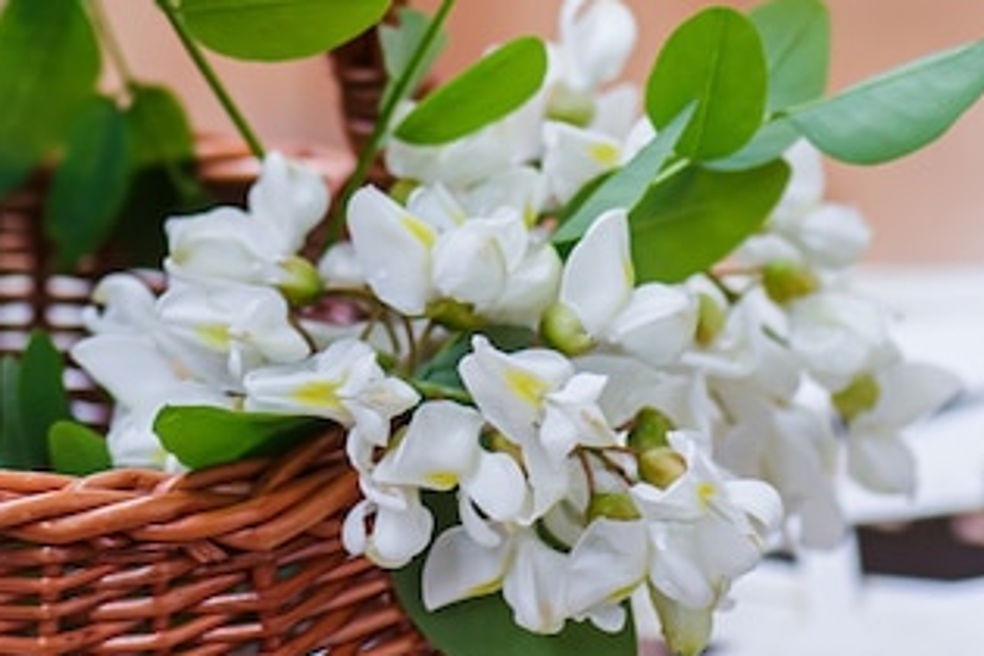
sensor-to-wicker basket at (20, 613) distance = 0.742 m
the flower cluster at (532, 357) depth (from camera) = 0.731 m
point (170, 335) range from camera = 0.772 m
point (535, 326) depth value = 0.748 m
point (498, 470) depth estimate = 0.727 m
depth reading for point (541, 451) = 0.728 m
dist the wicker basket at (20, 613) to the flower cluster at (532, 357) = 0.088 m
